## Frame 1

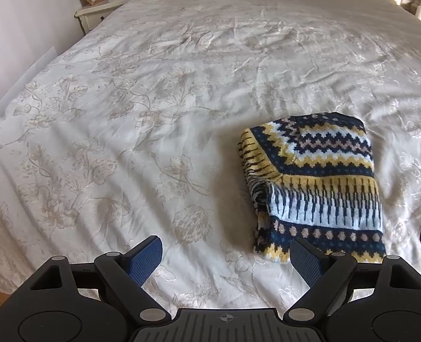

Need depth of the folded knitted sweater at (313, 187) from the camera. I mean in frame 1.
30.7 cm
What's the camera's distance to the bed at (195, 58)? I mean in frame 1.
56.3 cm
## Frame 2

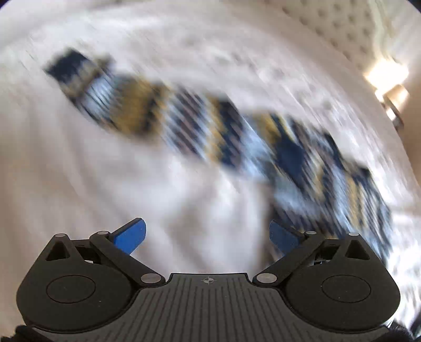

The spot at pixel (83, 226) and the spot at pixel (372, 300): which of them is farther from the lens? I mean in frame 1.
The spot at pixel (83, 226)
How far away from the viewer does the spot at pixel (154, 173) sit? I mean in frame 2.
21.0 cm
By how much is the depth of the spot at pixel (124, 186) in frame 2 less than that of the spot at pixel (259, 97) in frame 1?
28.1 cm
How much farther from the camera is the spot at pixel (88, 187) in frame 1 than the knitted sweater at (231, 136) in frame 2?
8.1 cm
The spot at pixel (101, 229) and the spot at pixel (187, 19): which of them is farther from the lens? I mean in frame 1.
The spot at pixel (187, 19)
